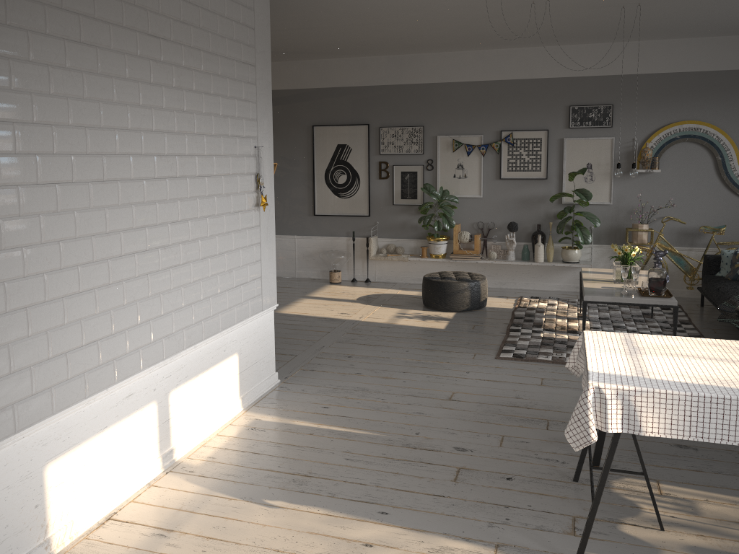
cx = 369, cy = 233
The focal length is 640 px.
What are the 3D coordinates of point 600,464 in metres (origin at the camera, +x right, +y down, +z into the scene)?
(1.25, 1.25, 3.45)

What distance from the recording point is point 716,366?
2.65m

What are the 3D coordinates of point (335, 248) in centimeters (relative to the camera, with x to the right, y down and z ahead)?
(-47, 21, 884)

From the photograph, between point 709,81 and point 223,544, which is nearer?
point 223,544

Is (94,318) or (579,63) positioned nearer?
(94,318)

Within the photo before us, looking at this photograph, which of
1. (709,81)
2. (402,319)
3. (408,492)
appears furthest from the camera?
(709,81)

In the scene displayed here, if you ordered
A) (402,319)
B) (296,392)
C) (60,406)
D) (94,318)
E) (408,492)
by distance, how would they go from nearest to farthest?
(60,406) < (94,318) < (408,492) < (296,392) < (402,319)

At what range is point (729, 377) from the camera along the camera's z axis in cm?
251

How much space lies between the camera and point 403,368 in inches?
200

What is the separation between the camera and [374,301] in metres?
7.44

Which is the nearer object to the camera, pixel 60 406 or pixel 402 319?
pixel 60 406

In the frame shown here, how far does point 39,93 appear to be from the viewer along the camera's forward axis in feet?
8.38

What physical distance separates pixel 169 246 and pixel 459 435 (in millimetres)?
2013

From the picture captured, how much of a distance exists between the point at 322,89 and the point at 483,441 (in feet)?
19.6

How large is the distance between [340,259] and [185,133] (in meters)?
4.99

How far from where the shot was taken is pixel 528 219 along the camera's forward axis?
803 cm

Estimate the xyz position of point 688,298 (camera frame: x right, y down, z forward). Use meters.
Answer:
(3.75, 0.76, 7.52)

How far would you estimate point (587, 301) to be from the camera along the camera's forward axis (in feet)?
17.4

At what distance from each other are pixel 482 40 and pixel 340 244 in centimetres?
328

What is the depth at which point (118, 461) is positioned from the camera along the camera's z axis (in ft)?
10.2

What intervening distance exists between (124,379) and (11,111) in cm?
136

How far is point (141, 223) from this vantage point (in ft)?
10.4

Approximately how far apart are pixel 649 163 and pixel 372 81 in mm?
3565
